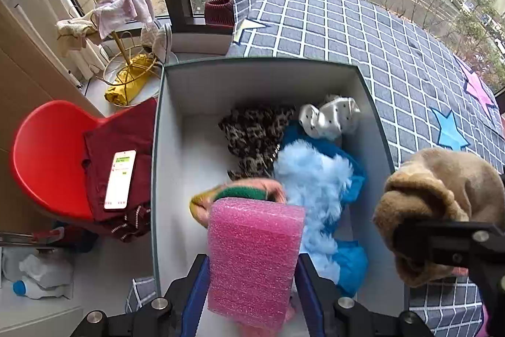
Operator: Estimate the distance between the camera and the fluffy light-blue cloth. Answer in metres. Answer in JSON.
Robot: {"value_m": 0.185}
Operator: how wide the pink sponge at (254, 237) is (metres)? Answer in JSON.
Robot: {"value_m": 0.044}
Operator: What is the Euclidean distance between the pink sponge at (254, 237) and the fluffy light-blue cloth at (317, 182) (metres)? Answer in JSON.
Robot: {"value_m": 0.103}
